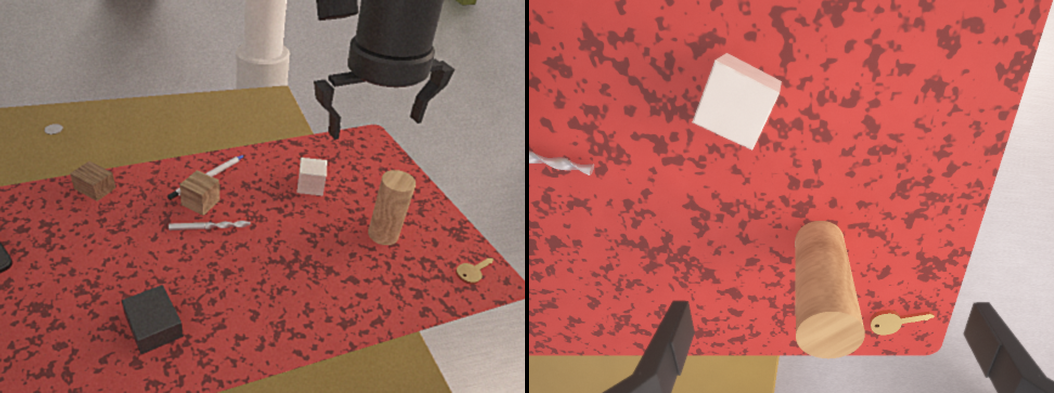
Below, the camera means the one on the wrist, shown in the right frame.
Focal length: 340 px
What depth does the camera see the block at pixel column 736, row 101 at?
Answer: 15.3 centimetres
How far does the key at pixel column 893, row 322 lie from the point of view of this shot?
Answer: 26.0 centimetres
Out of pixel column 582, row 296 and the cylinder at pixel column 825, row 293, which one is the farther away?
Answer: pixel column 582, row 296
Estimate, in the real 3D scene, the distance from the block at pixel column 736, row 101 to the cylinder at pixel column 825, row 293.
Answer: 10.0 centimetres
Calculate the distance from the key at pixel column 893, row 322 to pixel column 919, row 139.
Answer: 14.6 centimetres
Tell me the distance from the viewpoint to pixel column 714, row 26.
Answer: 16.6 centimetres
